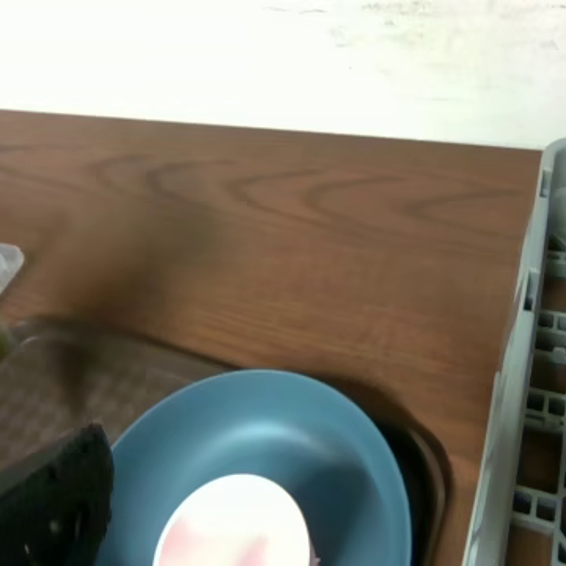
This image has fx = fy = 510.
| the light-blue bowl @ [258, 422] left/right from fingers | Left: 5.9cm. |
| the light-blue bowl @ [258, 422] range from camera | 35.2cm. |
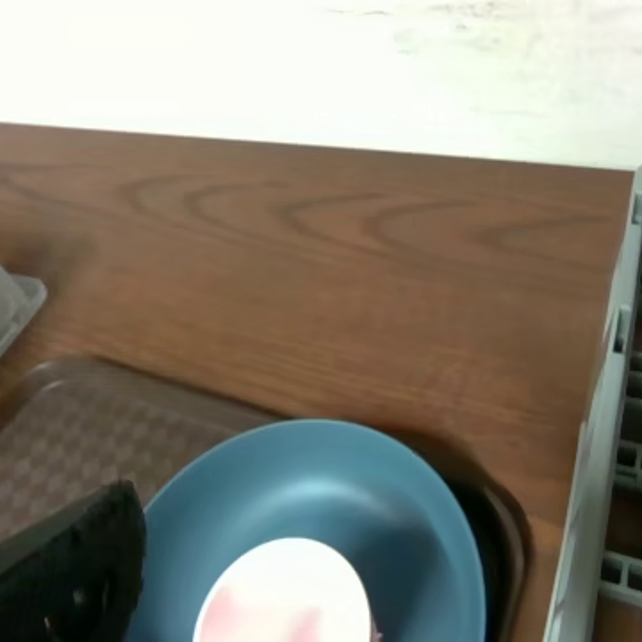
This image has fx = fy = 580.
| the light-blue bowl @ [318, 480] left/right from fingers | Left: 5.5cm. |
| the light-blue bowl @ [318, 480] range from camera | 35.3cm. |
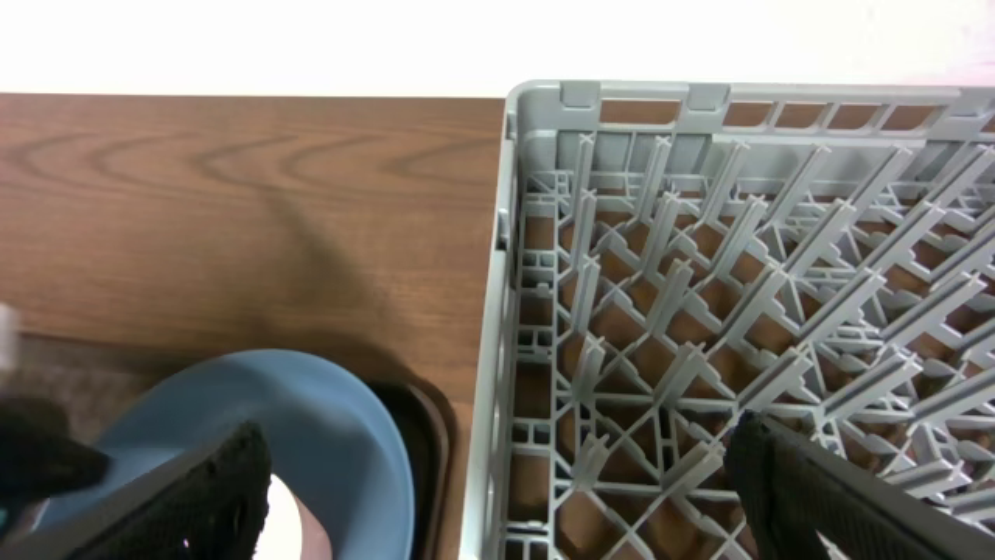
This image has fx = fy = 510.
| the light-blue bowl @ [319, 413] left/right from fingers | Left: 11.4cm. |
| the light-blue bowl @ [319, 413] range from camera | 32.7cm. |
